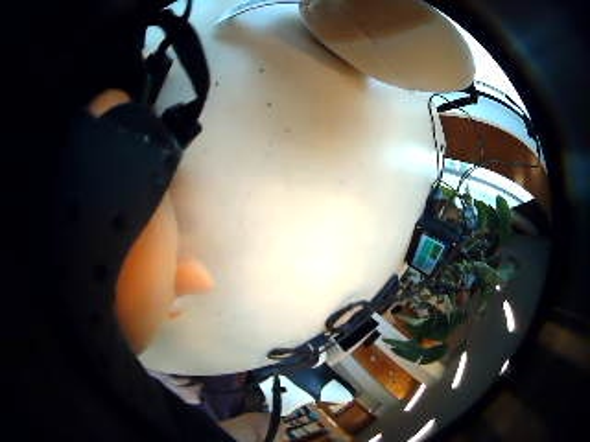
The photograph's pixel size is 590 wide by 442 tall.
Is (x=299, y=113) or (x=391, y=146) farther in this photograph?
(x=391, y=146)

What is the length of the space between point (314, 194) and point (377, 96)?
10.8cm

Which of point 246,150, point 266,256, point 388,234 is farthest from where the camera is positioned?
point 388,234

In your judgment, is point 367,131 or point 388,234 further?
point 388,234

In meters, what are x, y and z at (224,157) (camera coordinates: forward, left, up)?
(0.057, 0.035, 0.026)

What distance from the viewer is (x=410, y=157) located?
0.477 feet

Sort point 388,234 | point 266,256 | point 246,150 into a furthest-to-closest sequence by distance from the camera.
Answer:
1. point 388,234
2. point 266,256
3. point 246,150

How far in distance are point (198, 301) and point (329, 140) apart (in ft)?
0.452

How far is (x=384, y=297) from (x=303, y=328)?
239 mm

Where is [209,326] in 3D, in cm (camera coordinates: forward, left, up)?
(8.0, 7.5, -9.5)

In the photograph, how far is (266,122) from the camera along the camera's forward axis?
0.198 ft

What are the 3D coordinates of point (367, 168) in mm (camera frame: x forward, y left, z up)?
(107, -57, 37)

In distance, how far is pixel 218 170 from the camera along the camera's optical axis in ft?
0.188

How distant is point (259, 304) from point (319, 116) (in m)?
0.142

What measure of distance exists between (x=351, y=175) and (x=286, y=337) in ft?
0.679

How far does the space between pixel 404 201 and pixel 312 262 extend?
0.163 metres

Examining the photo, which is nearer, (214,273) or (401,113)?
(214,273)

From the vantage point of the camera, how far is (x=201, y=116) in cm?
4.5

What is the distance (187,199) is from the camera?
54 millimetres

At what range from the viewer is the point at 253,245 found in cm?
7.9

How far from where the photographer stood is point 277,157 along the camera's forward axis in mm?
69

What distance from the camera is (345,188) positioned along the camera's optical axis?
0.330 feet

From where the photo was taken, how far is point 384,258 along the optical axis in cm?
19.5
